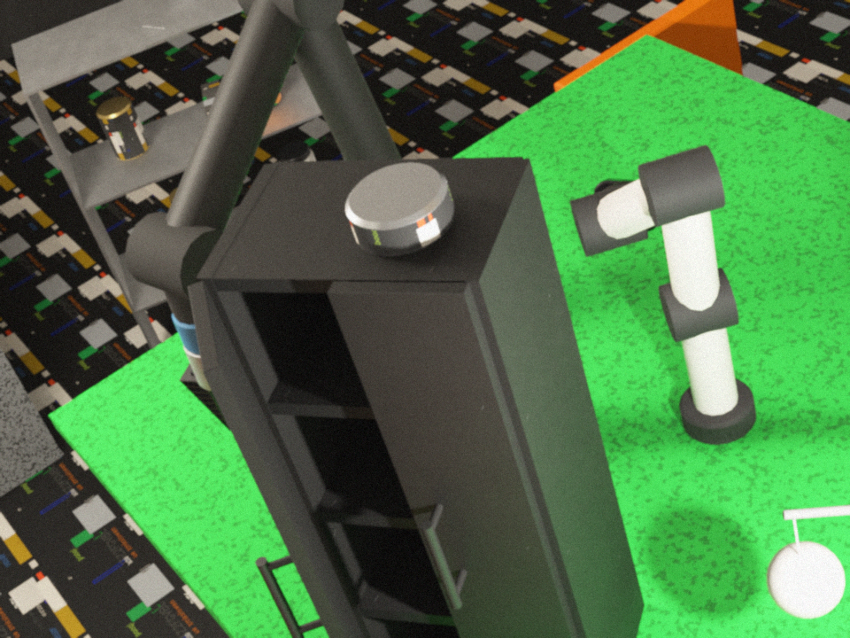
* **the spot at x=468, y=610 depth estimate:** 1.47m
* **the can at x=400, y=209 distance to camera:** 1.22m
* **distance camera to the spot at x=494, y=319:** 1.22m
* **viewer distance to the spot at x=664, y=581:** 1.68m
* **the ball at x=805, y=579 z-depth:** 1.32m
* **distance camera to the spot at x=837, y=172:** 2.13m
